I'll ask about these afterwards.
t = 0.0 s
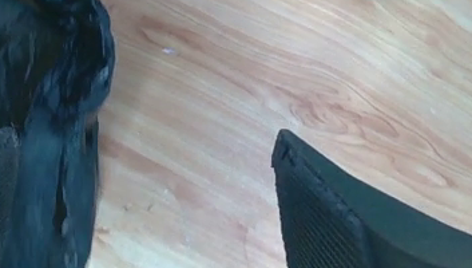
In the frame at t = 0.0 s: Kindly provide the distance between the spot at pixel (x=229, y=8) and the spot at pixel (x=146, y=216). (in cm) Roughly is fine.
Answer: 17
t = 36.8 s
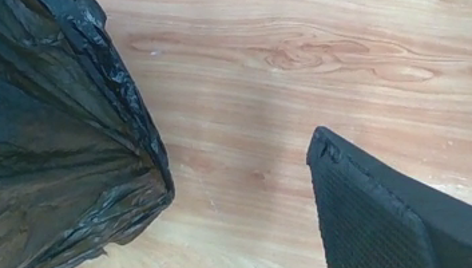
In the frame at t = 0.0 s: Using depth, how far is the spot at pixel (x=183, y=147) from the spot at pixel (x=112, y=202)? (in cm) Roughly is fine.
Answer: 7
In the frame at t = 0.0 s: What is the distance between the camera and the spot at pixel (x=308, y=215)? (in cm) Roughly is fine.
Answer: 11
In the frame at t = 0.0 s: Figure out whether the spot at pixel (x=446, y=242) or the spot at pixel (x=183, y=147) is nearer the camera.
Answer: spot at pixel (x=446, y=242)
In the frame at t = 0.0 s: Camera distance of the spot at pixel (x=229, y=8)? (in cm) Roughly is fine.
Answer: 43
